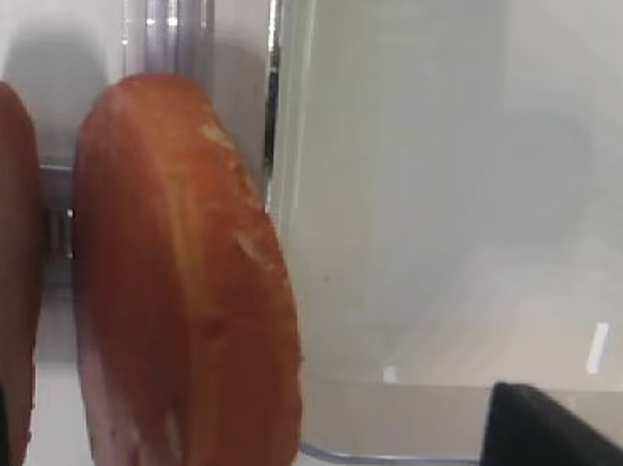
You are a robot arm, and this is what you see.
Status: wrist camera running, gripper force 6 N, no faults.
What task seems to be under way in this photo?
A gripper seems to be handling food-like pieces near a container.
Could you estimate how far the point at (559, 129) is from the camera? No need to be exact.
About 9 in.
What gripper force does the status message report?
The reported gripper force is 6 N.
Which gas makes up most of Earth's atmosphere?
Nitrogen makes up most of Earth's atmosphere.
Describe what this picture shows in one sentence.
A close-up view shows a rounded orange-red piece with part of another at the left edge, beside a pale, see-through container.
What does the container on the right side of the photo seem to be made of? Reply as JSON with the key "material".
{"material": "plastic"}
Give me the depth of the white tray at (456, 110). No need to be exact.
About 8 in.
